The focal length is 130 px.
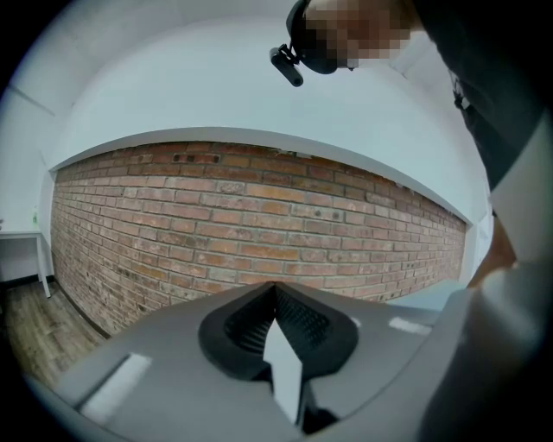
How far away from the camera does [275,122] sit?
353 mm

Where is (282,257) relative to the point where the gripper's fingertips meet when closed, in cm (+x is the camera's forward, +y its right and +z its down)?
(37.6, 0.9, 8.7)

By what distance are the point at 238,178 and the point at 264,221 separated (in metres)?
0.195

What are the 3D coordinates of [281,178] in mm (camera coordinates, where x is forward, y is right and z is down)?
(494, 14, -167)

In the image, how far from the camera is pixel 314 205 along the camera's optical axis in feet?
1.667

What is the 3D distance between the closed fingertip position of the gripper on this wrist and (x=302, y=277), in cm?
43.1

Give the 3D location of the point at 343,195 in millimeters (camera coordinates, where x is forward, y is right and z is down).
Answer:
(527, 286, -111)

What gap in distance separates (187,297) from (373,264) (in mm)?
857

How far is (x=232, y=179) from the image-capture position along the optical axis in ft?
1.547

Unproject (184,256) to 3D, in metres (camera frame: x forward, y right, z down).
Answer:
(0.439, -0.364, 0.141)

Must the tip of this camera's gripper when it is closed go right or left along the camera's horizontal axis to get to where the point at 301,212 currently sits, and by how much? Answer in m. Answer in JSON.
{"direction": "right", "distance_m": 0.087}

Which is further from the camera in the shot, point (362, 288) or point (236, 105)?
point (362, 288)

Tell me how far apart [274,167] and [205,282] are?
53.1 cm

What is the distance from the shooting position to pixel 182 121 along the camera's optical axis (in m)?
0.316

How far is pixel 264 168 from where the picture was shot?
19.19 inches

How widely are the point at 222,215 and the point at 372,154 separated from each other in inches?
24.12

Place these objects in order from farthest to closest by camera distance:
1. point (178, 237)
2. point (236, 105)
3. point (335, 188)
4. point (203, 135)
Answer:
point (335, 188), point (178, 237), point (203, 135), point (236, 105)

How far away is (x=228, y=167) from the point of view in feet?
1.544

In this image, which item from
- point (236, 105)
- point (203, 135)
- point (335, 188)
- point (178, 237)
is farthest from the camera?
point (335, 188)

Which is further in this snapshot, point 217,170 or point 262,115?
point 217,170

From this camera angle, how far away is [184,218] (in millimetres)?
447

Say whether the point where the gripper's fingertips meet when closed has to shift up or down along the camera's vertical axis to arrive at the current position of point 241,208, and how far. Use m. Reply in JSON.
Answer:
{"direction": "up", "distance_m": 0.100}

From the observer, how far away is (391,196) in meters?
0.572

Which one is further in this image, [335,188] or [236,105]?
[335,188]

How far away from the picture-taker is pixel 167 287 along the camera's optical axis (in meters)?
0.420

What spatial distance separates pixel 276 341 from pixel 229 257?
0.334 meters

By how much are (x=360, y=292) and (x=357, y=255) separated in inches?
7.81
